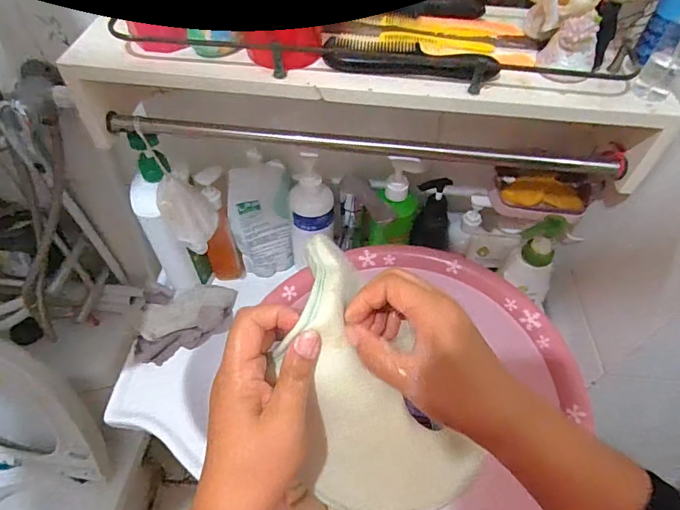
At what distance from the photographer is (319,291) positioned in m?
0.307

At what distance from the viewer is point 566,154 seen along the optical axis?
58.1cm

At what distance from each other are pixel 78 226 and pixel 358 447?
2.286 feet

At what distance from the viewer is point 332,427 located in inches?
12.78

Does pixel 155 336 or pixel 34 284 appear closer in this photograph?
pixel 155 336

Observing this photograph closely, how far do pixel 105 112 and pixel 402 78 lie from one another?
0.324 m

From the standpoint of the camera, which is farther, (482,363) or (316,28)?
(316,28)

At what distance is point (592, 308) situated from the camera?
25.27 inches

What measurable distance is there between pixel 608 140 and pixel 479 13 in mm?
217

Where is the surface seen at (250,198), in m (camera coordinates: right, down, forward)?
(-0.128, -0.082, 0.642)

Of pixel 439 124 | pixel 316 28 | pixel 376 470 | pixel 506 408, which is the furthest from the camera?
pixel 439 124

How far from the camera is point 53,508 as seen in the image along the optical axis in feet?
3.683

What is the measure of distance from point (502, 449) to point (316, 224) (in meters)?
0.424

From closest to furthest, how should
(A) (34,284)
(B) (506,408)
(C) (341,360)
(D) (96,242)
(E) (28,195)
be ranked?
(B) (506,408) < (C) (341,360) < (E) (28,195) < (A) (34,284) < (D) (96,242)

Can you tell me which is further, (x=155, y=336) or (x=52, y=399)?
(x=52, y=399)

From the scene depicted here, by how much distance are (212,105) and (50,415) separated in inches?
26.45

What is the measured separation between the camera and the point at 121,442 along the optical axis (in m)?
0.955

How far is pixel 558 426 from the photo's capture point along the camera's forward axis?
265mm

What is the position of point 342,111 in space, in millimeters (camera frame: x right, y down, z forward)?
(4, -202, 622)

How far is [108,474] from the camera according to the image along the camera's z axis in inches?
36.84

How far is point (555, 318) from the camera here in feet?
2.346

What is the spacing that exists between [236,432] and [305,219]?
408 millimetres

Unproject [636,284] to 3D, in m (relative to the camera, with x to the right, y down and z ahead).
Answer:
(0.386, 0.038, 0.562)
